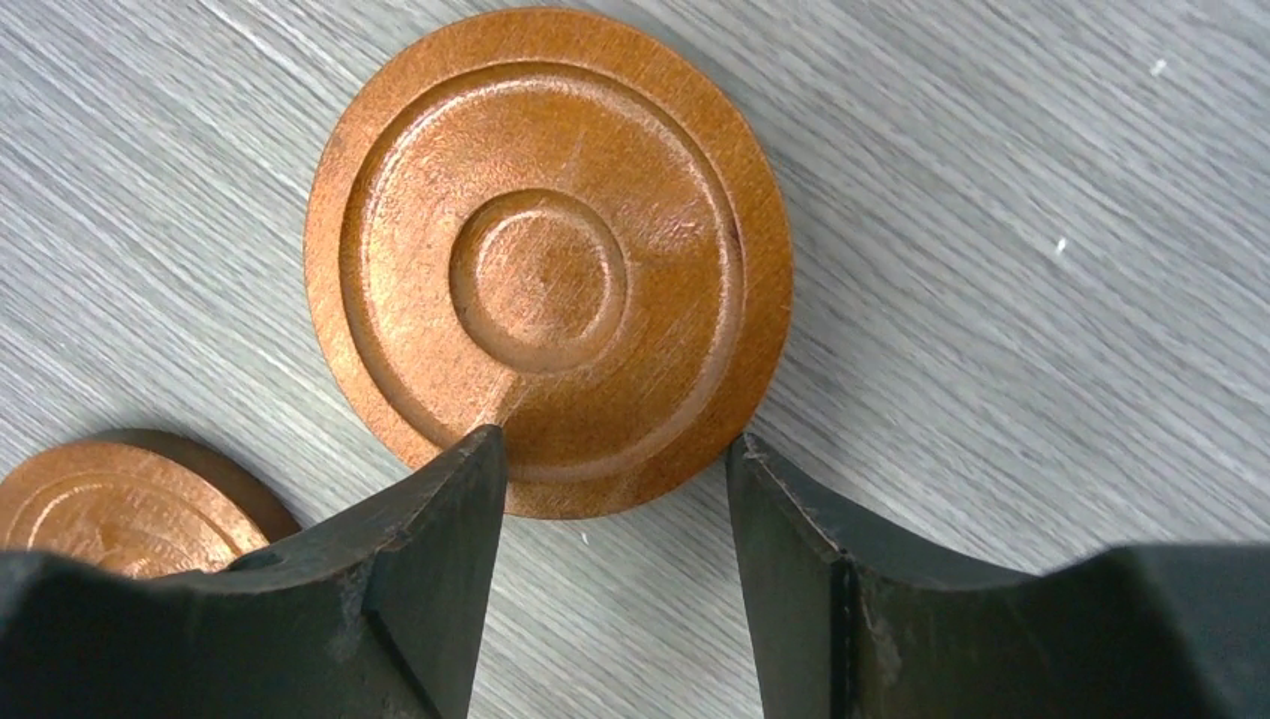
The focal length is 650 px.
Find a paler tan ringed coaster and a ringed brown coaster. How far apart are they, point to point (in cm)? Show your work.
Paler tan ringed coaster: at (129, 501), depth ≈ 17.5 cm
Ringed brown coaster: at (548, 276), depth ≈ 13.9 cm
Gap across the image ≈ 13.1 cm
Depth gap = 17.5 - 13.9 = 3.6 cm
Straight-line distance = √(gap across the image² + depth gap²) = √(13.1² + 3.6²) = 13.6 cm
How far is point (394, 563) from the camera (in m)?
0.08
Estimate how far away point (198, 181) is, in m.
0.16
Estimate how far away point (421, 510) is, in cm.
9.6
